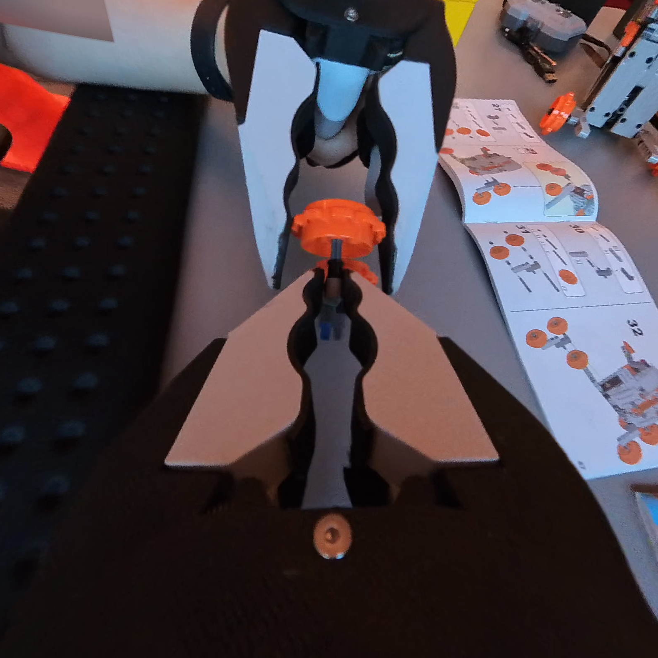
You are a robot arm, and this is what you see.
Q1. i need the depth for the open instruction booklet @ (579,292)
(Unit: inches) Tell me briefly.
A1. 9.3 in or so.

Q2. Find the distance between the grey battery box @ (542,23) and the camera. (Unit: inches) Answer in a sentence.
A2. The camera is 15.5 in from the grey battery box @ (542,23).

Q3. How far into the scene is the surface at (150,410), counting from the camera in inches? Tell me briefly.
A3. About 3.1 in.

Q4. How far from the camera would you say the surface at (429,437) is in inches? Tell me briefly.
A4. 2.8 in from the camera.

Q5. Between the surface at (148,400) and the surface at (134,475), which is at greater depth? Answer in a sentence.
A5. The surface at (148,400) is further away.

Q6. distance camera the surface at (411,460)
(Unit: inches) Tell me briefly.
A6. About 2.7 in.

